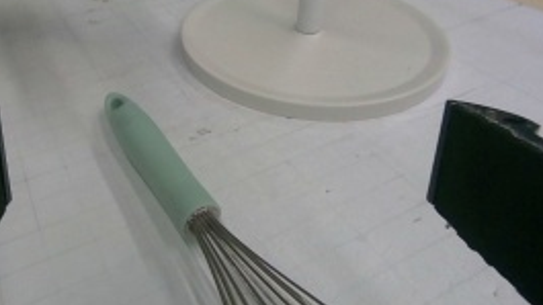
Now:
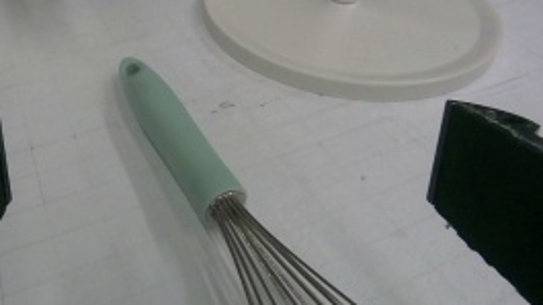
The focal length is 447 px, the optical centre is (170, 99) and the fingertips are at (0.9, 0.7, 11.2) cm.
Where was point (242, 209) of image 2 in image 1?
[217, 223]
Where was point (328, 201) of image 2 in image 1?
[297, 213]
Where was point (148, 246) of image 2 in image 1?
[135, 261]
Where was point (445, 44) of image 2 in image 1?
[399, 65]
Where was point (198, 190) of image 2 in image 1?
[177, 207]
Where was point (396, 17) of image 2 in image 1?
[355, 44]
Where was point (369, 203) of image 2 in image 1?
[333, 213]
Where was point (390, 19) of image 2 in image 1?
[350, 46]
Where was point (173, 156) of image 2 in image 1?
[154, 179]
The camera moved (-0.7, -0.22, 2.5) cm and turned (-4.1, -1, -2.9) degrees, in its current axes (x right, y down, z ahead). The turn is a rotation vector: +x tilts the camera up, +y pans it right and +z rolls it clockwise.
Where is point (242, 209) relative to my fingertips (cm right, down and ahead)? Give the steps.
In image 1: (217, 223)
Lens distortion: small
With the camera's turn undone = (217, 223) rotated by (4.1, 1, 2.9) degrees = (219, 192)
Shift in x = 219 - 242 = -23 px
Pixels from centre = 219 - 170 = 49 px
Depth = (focal length * move right - pixels from centre * move ahead) / shift = (447 * (-0.7) - 49 * 2.5) / (-23) = (-312.9 - 122.5) / (-23) = -435.4 / (-23) = 18.9 cm
Right of the camera = (x - centre x) * depth / focal length = (242 - 170) * 18.9 / 447 = 3.0 cm
Down from the camera = (y - centre y) * depth / focal length = (209 - 99) * 18.9 / 447 = 4.7 cm
From the fingertips = (right, down, depth) - fingertips = (3.0, 4.7, 18.9) - (0.9, 0.7, 11.2) = (2.1, 4.0, 7.7) cm
Would closing now pinch that exact spot? no
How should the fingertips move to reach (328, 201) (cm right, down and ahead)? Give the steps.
In image 1: (297, 213)
Lens distortion: small
With the camera's turn undone = (297, 213) rotated by (4.1, 1, 2.9) degrees = (298, 186)
Shift in x = 298 - 328 = -30 px
Pixels from centre = 298 - 170 = 128 px
Depth = (focal length * move right - pixels from centre * move ahead) / shift = (447 * (-0.7) - 128 * 2.5) / (-30) = (-312.9 - 320) / (-30) = -632.9 / (-30) = 21.1 cm
Right of the camera = (x - centre x) * depth / focal length = (328 - 170) * 21.1 / 447 = 7.5 cm
Down from the camera = (y - centre y) * depth / focal length = (201 - 99) * 21.1 / 447 = 4.8 cm
From the fingertips = (right, down, depth) - fingertips = (7.5, 4.8, 21.1) - (0.9, 0.7, 11.2) = (6.6, 4.1, 9.9) cm
Would closing now pinch that exact spot? no
